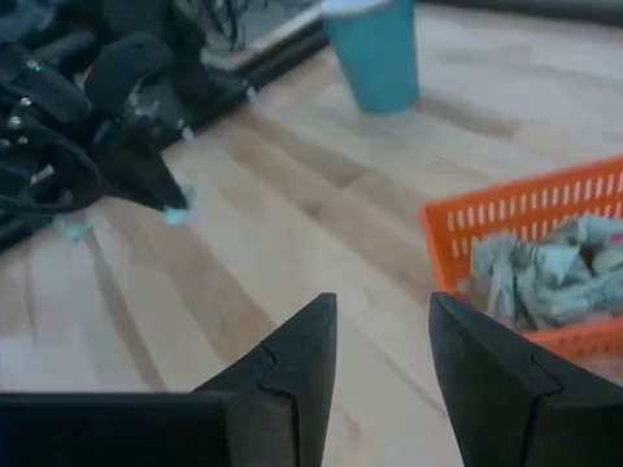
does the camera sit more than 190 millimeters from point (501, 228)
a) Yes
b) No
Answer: a
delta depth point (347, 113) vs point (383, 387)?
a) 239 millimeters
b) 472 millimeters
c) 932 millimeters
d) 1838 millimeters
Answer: a
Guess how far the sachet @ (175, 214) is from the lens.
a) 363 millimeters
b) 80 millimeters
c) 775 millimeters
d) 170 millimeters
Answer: a
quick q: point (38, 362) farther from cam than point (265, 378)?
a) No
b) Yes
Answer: b
